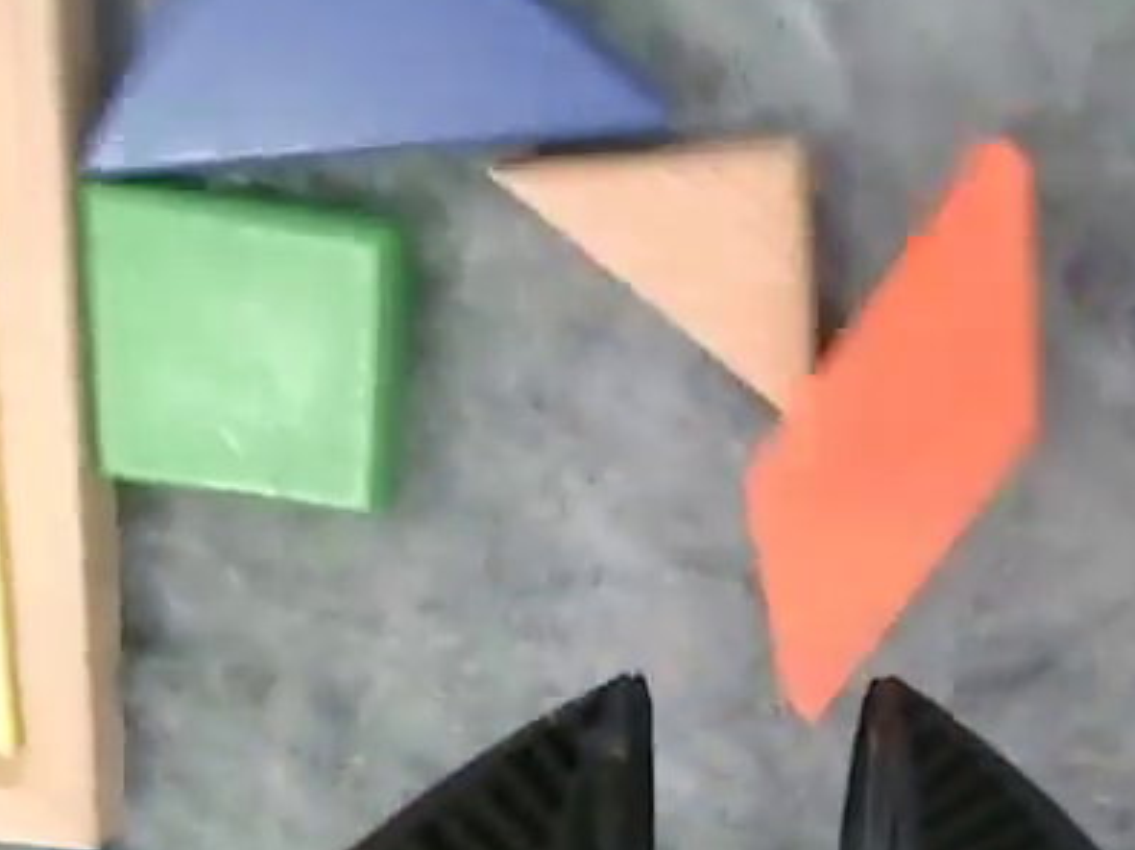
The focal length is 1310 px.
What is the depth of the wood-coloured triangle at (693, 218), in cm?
14.7
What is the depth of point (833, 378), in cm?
15.2
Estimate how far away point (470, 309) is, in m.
0.159
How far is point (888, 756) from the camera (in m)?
0.116
